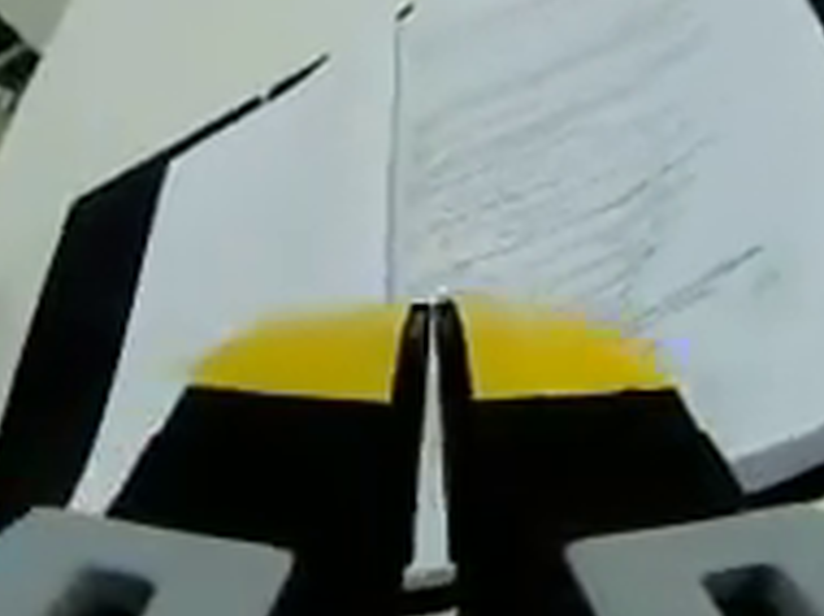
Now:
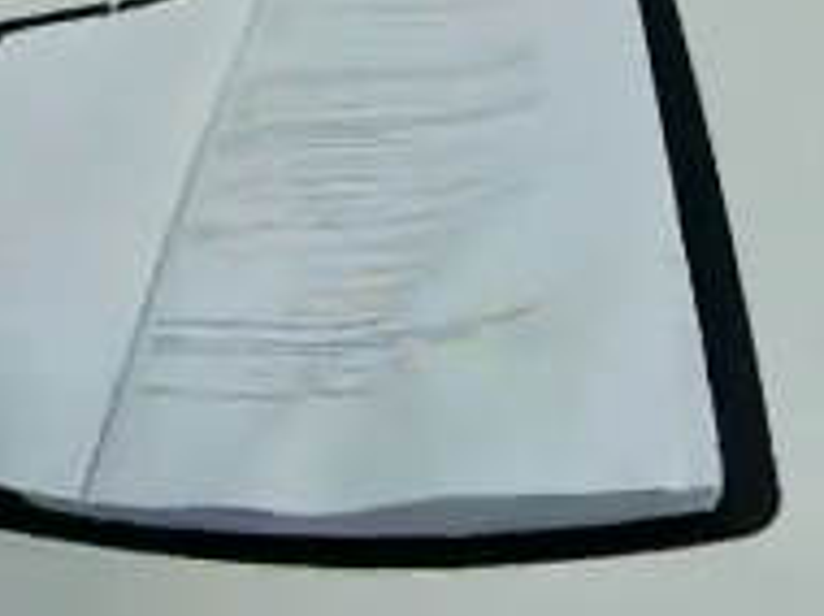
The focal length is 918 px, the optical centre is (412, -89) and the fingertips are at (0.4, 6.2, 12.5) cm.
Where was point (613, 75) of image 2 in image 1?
out of view
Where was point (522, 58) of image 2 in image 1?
[668, 8]
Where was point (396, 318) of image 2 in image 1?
[634, 303]
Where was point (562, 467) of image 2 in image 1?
out of view
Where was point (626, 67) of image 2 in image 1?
out of view
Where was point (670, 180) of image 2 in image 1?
out of view
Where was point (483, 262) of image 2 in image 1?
[697, 219]
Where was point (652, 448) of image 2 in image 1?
out of view
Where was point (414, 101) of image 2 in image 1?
[578, 88]
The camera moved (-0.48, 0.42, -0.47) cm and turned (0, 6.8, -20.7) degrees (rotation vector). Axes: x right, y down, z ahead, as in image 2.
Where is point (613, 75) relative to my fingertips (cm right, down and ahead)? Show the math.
Same point in image 1: out of view, so can't triangulate
Depth ≈ 34.3 cm
Right of the camera ≈ 7.7 cm
Down from the camera ≈ 6.3 cm
From the fingertips = (right, down, depth) − fingertips = (7.7, 6.3, 34.3) − (0.4, 6.2, 12.5) = (7.3, 0.1, 21.8) cm
Between the fingers? no
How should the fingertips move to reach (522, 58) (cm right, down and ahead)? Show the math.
Same point in image 1: (668, 8)
Lens distortion: too large to triangulate
Depth ≈ 36.6 cm
Right of the camera = (x − centre x) × depth / focal length = (522 − 412) × 36.6 / 918 = 4.4 cm
Down from the camera = (y − centre y) × depth / focal length = (58 − (-89)) × 36.6 / 918 = 5.9 cm
From the fingertips = (right, down, depth) − fingertips = (4.4, 5.9, 36.6) − (0.4, 6.2, 12.5) = (4.0, -0.3, 24.1) cm
Between the fingers? no
